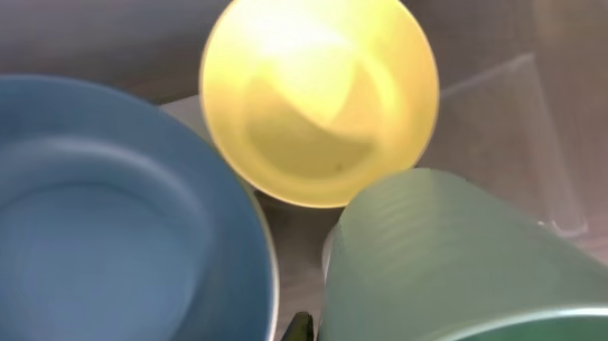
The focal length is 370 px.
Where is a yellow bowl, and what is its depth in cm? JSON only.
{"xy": [320, 85], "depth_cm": 23.4}
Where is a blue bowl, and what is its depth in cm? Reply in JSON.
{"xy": [122, 277], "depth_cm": 20.9}
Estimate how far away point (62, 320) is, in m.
0.20
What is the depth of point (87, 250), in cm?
20.6
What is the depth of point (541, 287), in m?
0.06
